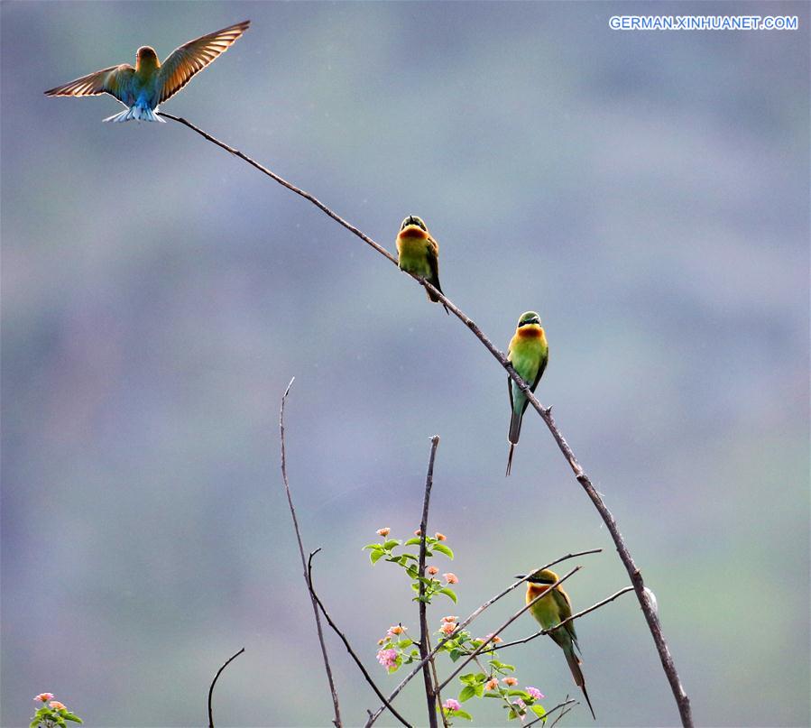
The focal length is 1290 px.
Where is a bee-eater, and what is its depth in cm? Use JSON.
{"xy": [153, 74], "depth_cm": 215.4}
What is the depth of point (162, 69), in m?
2.14
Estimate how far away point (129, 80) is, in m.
2.17
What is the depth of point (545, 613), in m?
2.93
